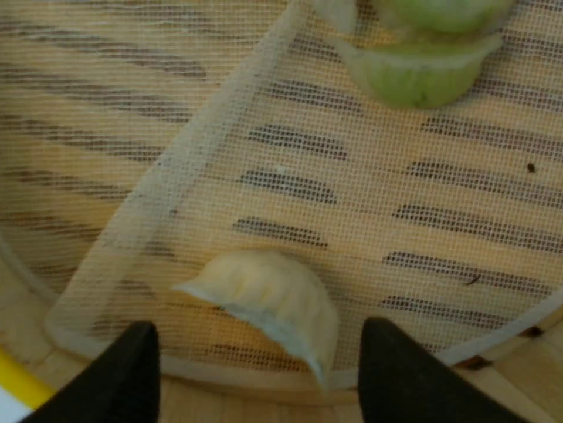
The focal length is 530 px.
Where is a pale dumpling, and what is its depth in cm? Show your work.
Location: (271, 294)
Edge pixels: (212, 259), (336, 341)
Size in pixels = sqrt((336 - 212)^2 + (341 - 259)^2) = 149 px
Actual size ≈ 4.6 cm
Distance = focal length * actual size / size in pixels = 530 * 4.6 / 149 = 16.4 cm
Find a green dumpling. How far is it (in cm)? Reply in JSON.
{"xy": [412, 76], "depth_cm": 14.2}
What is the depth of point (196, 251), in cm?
16.7
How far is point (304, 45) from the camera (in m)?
0.156
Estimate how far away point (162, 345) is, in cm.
16.7
